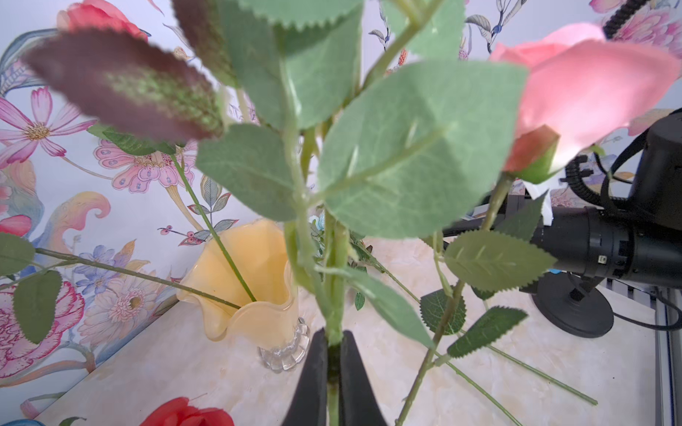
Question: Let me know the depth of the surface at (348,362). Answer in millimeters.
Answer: Approximately 77 mm.

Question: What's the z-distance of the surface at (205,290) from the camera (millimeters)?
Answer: About 297 mm from the camera.

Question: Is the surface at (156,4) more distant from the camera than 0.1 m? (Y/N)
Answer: Y

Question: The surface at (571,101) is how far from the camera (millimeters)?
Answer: 94 mm or so.

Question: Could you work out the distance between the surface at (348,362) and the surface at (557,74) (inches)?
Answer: Somewhere around 4.8 in.

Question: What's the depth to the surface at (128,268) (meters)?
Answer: Looks like 0.419 m.

